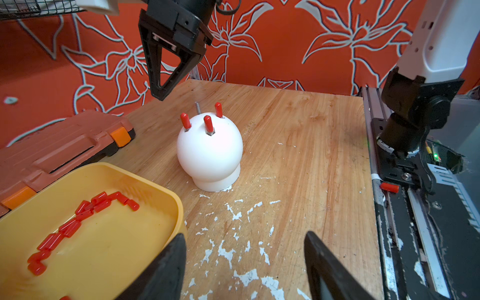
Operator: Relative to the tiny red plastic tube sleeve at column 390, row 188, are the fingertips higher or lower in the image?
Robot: Lower
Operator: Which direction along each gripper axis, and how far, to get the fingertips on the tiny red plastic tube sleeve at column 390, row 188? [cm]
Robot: 25.2 cm to the right; 10.2 cm down; 16.2 cm forward
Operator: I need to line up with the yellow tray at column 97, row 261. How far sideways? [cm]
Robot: 20.7 cm to the left
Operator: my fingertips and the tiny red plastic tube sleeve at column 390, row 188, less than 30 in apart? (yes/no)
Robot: Yes
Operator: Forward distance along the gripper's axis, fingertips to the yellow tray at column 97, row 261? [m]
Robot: About 0.081 m
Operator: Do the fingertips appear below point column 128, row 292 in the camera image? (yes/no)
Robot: No
